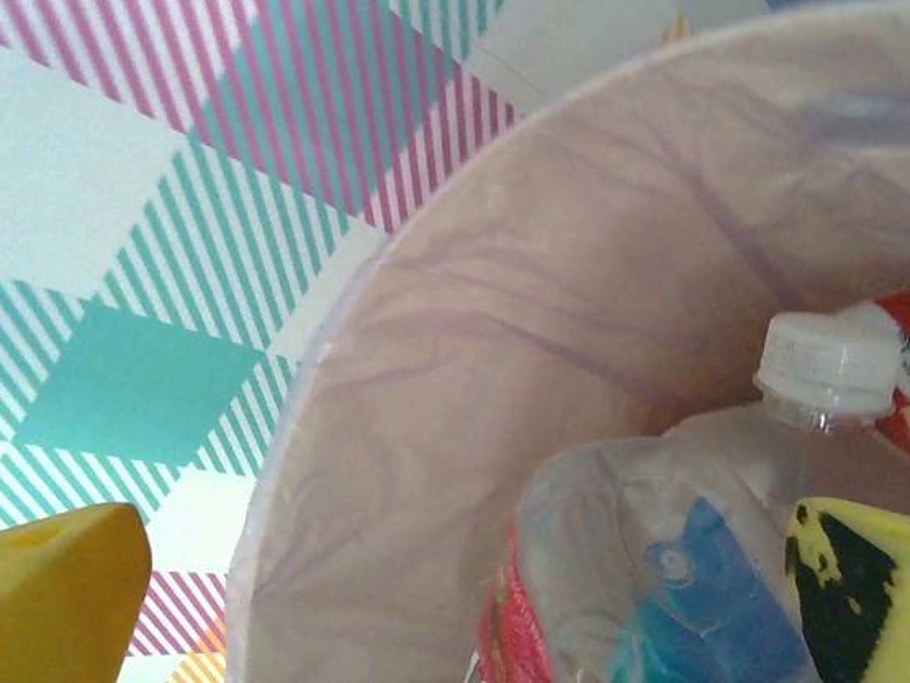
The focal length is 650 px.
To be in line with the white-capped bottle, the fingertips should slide 0.087 metres right.
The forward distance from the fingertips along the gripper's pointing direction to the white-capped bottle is 0.063 metres.
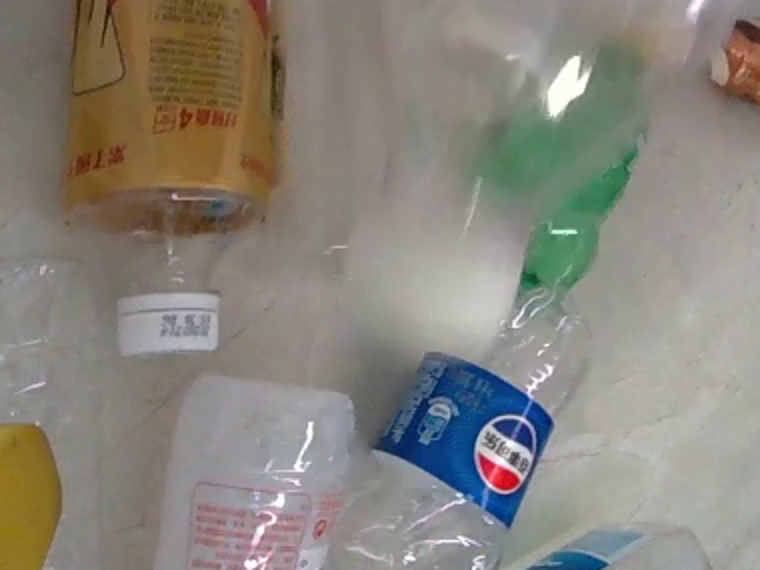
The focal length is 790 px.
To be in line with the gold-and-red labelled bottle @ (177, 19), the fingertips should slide 0.083 metres left.
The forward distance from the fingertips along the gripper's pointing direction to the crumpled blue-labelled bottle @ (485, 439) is 0.135 metres.
